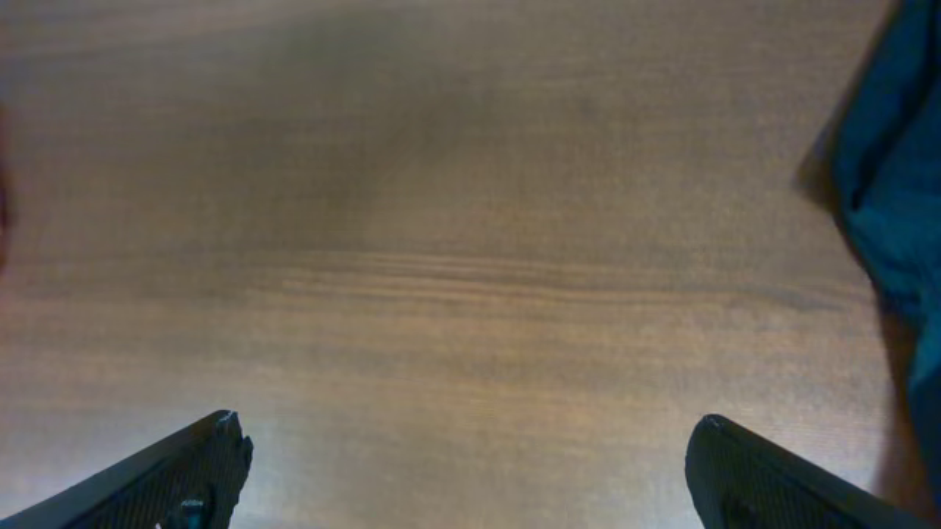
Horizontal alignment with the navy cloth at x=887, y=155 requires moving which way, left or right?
right
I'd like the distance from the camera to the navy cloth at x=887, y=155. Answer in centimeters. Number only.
30.1
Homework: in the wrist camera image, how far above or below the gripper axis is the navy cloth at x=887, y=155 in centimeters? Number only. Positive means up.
0.9
